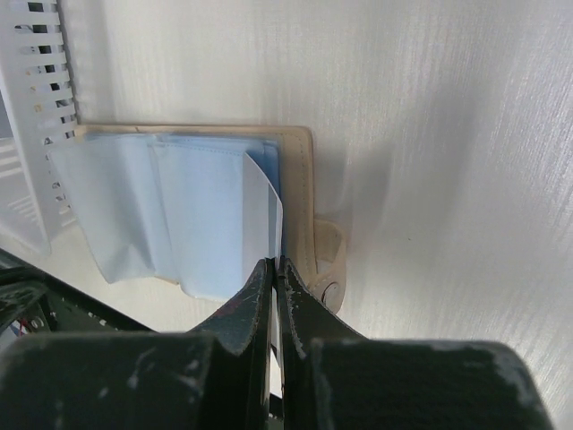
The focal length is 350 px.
**Let me know the depth of point 61,170. Reply in plain English.**
Around 20.0 cm.

**What is the range offset of point 70,34 behind point 461,64? Reply in plain English.**
Close to 8.2 cm.

**Give me the range from the camera to point 38,100. Reply in plain English.**
Looks like 18.7 cm.

**What is the distance between the camera and point 152,153? Reply in plain English.**
18.5 cm.

**distance camera point 550,259
Reply in plain English.**
11.7 cm, roughly.

**From this vantage point, how far off is point 423,333? Reply in plain English.**
15.5 cm, roughly.

